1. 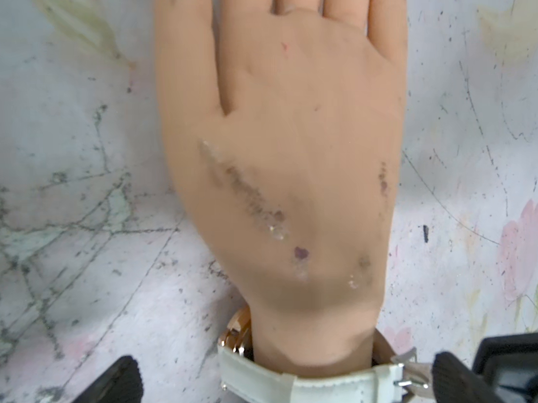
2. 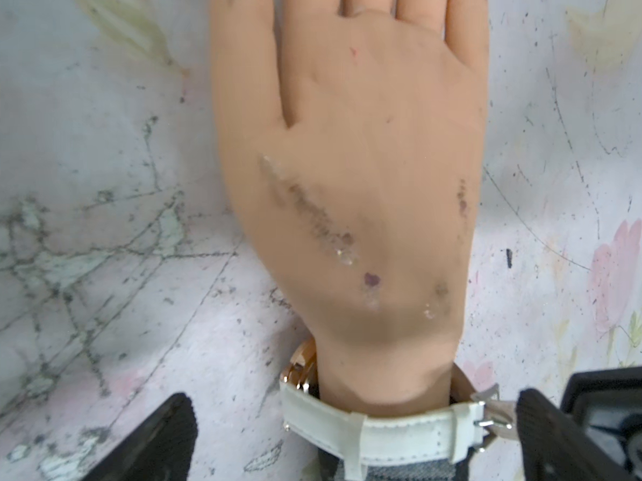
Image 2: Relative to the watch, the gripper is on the left.
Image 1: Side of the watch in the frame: right.
